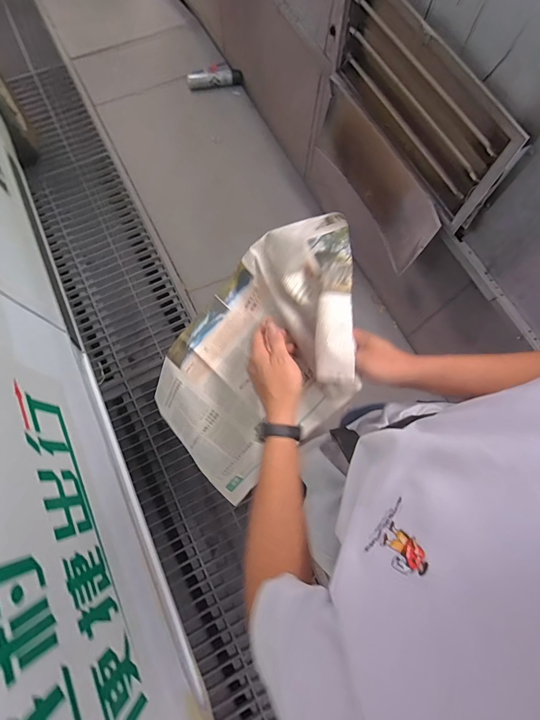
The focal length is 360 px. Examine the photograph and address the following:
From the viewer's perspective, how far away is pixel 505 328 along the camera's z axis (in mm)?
979

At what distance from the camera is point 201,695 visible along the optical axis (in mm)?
738

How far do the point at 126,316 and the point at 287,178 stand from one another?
938mm

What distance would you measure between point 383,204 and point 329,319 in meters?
0.86

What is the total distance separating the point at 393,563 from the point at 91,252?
1645 millimetres

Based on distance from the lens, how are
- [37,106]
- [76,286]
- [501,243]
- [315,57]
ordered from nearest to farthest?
[501,243] < [315,57] < [76,286] < [37,106]

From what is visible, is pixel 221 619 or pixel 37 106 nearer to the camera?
pixel 221 619

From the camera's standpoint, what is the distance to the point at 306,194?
1625mm

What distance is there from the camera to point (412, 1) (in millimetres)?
755

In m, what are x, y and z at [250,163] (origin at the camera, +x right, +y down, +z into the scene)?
(-0.085, -0.864, 1.565)

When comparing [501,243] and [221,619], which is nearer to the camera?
[501,243]

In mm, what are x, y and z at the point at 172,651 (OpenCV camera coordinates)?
(-193, 578, 706)

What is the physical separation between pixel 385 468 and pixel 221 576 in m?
1.10

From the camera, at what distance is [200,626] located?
117.2 centimetres

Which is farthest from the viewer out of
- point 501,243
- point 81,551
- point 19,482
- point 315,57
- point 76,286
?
point 76,286

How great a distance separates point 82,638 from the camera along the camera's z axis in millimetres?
506

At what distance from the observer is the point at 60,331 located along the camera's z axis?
91.6cm

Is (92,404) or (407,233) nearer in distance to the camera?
(92,404)

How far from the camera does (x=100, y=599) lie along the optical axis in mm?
589

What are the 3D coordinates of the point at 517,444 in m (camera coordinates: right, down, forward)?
(0.170, 0.058, 0.244)

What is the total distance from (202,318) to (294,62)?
1.18 meters

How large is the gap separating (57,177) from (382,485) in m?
1.89

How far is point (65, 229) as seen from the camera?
152.5cm
